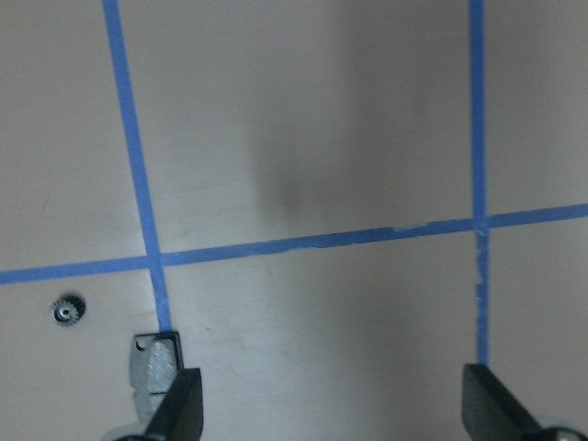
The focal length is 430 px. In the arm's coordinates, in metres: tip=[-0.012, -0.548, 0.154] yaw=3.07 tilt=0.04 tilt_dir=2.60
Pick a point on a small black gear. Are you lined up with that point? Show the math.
Small black gear: at (68, 310)
Going straight down, the gripper lands at: (308, 272)
Gap right in the image ≈ -0.176 m
Gap up in the image ≈ -0.023 m
Image right, in the arm's axes = (cos(yaw), sin(yaw)) = (cos(3.07), sin(3.07)) = (-0.997, 0.072)
Image up, in the arm's axes = (-sin(yaw), cos(yaw)) = (-0.072, -0.997)
Move = gap right × image right + gap up × image up = -0.176 × (-0.997, 0.072) + (-0.023) × (-0.072, -0.997) = (0.177, 0.010) m
New position = tip + move = (-0.012, -0.548) + (0.177, 0.010) = (0.165, -0.538) m
Distance to move = √(0.177² + 0.010²) = 0.177 m
Lined up (within 0.02 m)? 0.177 ≥ 0.02, so no
